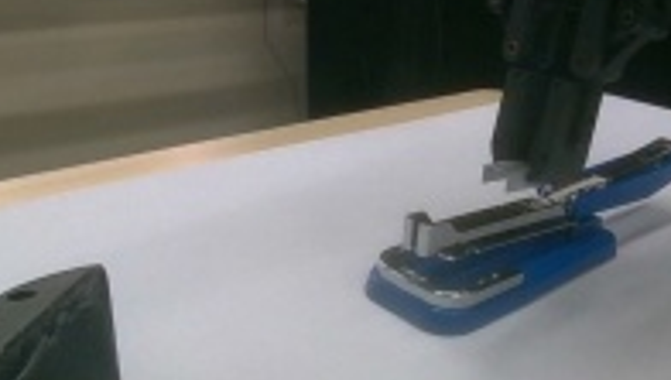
What's the camera-distance offset of the spot at pixel (111, 42) beyond the blue stapler at (511, 268)?
(A) 28.6 inches
(B) 48.7 inches
Answer: (B)
Check whether the distance from the camera to the spot at pixel (556, 248) is below 33 inches.
(A) Yes
(B) No
Answer: (A)
Which has the larger distance to the camera, the spot at pixel (131, 77) or the spot at pixel (614, 111)?
(A) the spot at pixel (614, 111)
(B) the spot at pixel (131, 77)
Answer: (B)
I'm trying to tell which is farther from the camera, the spot at pixel (638, 309) or the spot at pixel (152, 183).
(A) the spot at pixel (152, 183)
(B) the spot at pixel (638, 309)
Answer: (A)
How far away does the spot at pixel (73, 131) sit from the point where this was shot?
(A) 40.1 inches
(B) 61.4 inches
Answer: (B)
